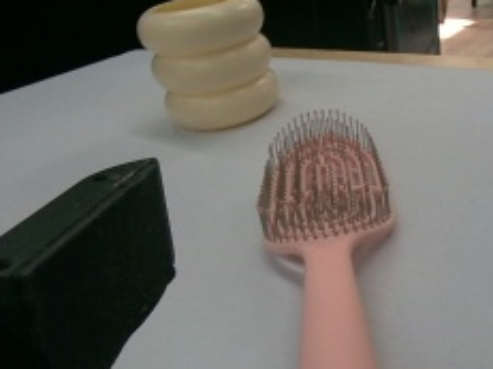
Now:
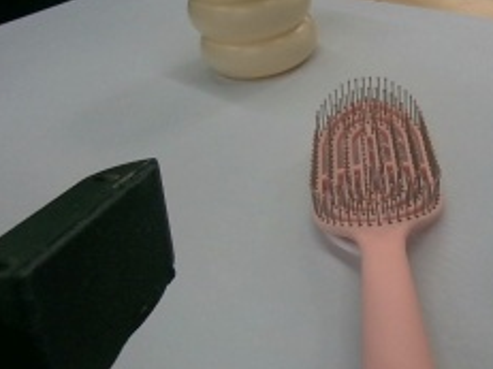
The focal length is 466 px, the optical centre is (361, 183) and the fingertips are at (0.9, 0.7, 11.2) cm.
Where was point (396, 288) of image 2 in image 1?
[338, 294]
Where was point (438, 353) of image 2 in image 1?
[387, 360]
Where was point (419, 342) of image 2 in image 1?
[359, 340]
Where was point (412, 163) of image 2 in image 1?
[363, 183]
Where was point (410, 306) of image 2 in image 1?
[352, 307]
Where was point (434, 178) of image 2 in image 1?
[385, 195]
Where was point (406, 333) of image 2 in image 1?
[346, 332]
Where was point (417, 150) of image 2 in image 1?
[368, 172]
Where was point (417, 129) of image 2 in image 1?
[368, 153]
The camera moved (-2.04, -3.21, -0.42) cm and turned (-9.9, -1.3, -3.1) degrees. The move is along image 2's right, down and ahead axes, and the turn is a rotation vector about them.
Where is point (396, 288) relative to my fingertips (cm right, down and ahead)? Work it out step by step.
In image 1: (338, 294)
Lens distortion: small
With the camera's turn undone = (338, 294) rotated by (9.9, 1.3, 3.1) degrees = (345, 210)
Disparity in y = 210 - 288 = -78 px
Pixels from centre = 210 - 183 = 27 px
Depth = (focal length · move down - pixels from centre · move ahead) / disparity = (466 · (-3.21) - 27 · (-0.42)) / (-78) = (-1495.86 - (-11.34)) / (-78) = -1484.52 / (-78) = 19.0 cm
Right of the camera = (x - centre x) · depth / focal length = (396 - 361) · 19.0 / 466 = 1.4 cm
Down from the camera = (y - centre y) · depth / focal length = (288 - 183) · 19.0 / 466 = 4.3 cm
Offset = (right, down, depth) - fingertips = (1.4, 4.3, 19.0) - (0.9, 0.7, 11.2) = (0.5, 3.6, 7.8) cm
Would the fingertips close on that exact spot? no
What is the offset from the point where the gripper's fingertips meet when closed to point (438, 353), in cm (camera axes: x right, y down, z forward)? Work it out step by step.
In image 1: (387, 360)
Lens distortion: small
With the camera's turn undone = (387, 360) rotated by (9.9, 1.3, 3.1) degrees = (389, 274)
Disparity in y = 274 - 353 = -79 px
Pixels from centre = 274 - 183 = 91 px
Depth = (focal length · move down - pixels from centre · move ahead) / disparity = (466 · (-3.21) - 91 · (-0.42)) / (-79) = (-1495.86 - (-38.22)) / (-79) = -1457.64 / (-79) = 18.5 cm
Right of the camera = (x - centre x) · depth / focal length = (438 - 361) · 18.5 / 466 = 3.1 cm
Down from the camera = (y - centre y) · depth / focal length = (353 - 183) · 18.5 / 466 = 6.7 cm
Offset = (right, down, depth) - fingertips = (3.1, 6.7, 18.5) - (0.9, 0.7, 11.2) = (2.2, 6.0, 7.3) cm
Would the fingertips close on that exact spot? no
